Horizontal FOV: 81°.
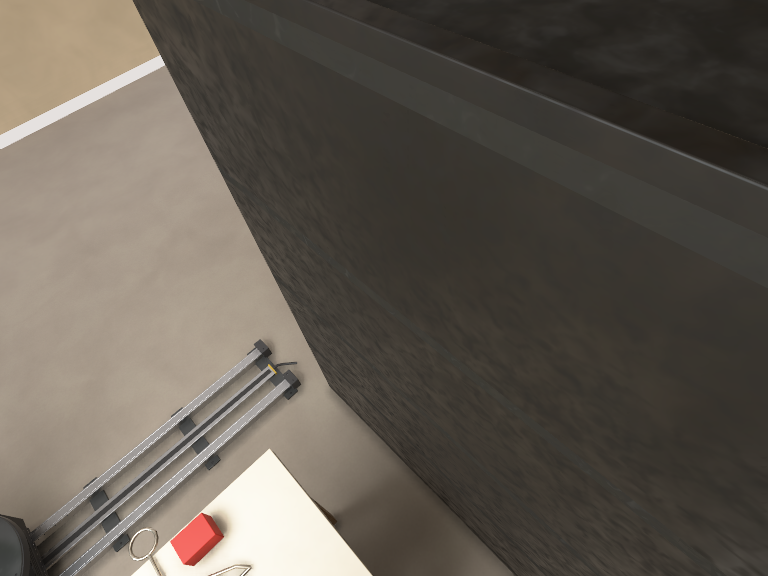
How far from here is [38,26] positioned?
3.294 meters

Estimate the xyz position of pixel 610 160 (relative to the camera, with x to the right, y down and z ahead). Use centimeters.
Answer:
(13.9, -7.8, 27.9)

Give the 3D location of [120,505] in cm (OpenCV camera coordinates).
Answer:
(-104.4, 86.2, 179.6)

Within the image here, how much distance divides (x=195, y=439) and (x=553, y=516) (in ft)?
5.165

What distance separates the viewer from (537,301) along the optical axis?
43.0 cm

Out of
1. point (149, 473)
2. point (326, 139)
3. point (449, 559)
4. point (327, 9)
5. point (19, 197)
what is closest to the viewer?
point (327, 9)

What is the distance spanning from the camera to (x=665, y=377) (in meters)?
0.366

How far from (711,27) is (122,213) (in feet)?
10.229

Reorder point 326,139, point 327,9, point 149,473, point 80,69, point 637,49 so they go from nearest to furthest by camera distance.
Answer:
point 637,49
point 327,9
point 326,139
point 149,473
point 80,69

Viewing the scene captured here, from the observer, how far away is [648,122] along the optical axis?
0.260 m

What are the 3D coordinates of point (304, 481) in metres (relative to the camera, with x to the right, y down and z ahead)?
(-0.316, 0.768, 1.800)

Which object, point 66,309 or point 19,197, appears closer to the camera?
point 66,309

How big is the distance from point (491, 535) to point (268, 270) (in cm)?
165.2

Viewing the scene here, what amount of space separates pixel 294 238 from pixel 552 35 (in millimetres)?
635

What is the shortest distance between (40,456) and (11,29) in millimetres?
3056

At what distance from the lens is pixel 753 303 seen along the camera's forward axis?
269 millimetres

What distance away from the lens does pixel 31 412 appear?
209.9 centimetres

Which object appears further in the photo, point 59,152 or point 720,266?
point 59,152

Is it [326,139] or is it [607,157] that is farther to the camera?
[326,139]

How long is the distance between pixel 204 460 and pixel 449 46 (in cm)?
192.0

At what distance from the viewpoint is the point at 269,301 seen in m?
2.322

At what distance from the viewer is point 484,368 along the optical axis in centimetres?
62.3

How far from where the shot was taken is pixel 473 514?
1.397 meters
